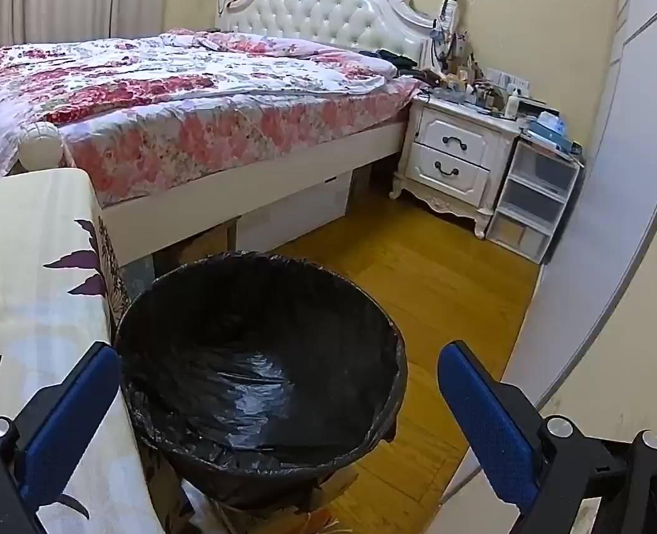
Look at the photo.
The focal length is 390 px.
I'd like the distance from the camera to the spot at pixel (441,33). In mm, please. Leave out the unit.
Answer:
1773
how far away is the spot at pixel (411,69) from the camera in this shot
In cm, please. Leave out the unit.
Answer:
178.7
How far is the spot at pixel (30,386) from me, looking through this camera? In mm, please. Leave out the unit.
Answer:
182
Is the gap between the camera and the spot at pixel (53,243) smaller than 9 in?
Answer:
No
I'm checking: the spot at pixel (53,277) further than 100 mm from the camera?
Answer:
Yes
